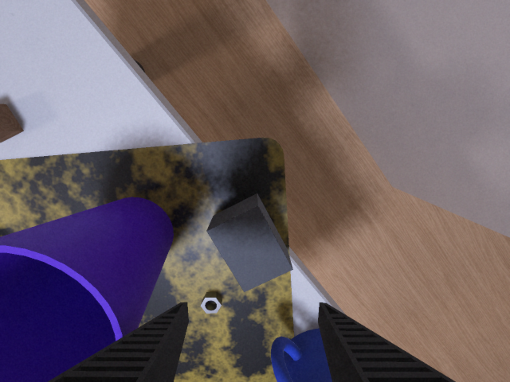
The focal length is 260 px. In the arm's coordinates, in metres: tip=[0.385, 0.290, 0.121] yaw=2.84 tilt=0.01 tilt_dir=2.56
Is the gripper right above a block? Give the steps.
Block: at (249, 243)
Where the gripper would land: (253, 249)
Offset right in the picture ≈ -0.003 m
Offset up in the picture ≈ 0.005 m
Picture right, in the arm's axes = (cos(yaw), sin(yaw)) = (cos(2.84), sin(2.84)) = (-0.955, 0.297)
Picture up, in the arm's axes = (-sin(yaw), cos(yaw)) = (-0.297, -0.955)
Move = offset right × picture right + offset up × picture up = -0.003 × (-0.955, 0.297) + 0.005 × (-0.297, -0.955) = (0.001, -0.006) m
Target = tip + move = (0.385, 0.290) + (0.001, -0.006) = (0.386, 0.284) m
Length of the move = √(0.001² + (-0.006)²) = 0.006 m
Lined up (within 0.02 m)? 0.006 < 0.02, so yes
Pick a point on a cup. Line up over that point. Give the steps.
Cup: at (58, 305)
Where the gripper would land: (253, 249)
Offset right in the picture ≈ -0.124 m
Offset up in the picture ≈ -0.024 m
Picture right, in the arm's axes = (cos(yaw), sin(yaw)) = (cos(2.84), sin(2.84)) = (-0.955, 0.297)
Picture up, in the arm's axes = (-sin(yaw), cos(yaw)) = (-0.297, -0.955)
Move = offset right × picture right + offset up × picture up = -0.124 × (-0.955, 0.297) + (-0.024) × (-0.297, -0.955) = (0.126, -0.014) m
Target = tip + move = (0.385, 0.290) + (0.126, -0.014) = (0.511, 0.276) m
Length of the move = √(0.126² + (-0.014)²) = 0.127 m
Lined up before the move (within 0.02 m)? 0.127 ≥ 0.02, so no
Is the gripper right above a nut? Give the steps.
Nut: at (209, 306)
Where the gripper would land: (253, 249)
Offset right in the picture ≈ -0.040 m
Offset up in the picture ≈ -0.071 m
Picture right, in the arm's axes = (cos(yaw), sin(yaw)) = (cos(2.84), sin(2.84)) = (-0.955, 0.297)
Picture up, in the arm's axes = (-sin(yaw), cos(yaw)) = (-0.297, -0.955)
Move = offset right × picture right + offset up × picture up = -0.040 × (-0.955, 0.297) + (-0.071) × (-0.297, -0.955) = (0.059, 0.056) m
Target = tip + move = (0.385, 0.290) + (0.059, 0.056) = (0.444, 0.346) m
Length of the move = √(0.059² + 0.056²) = 0.081 m
Lined up (within 0.02 m)? 0.081 ≥ 0.02, so no
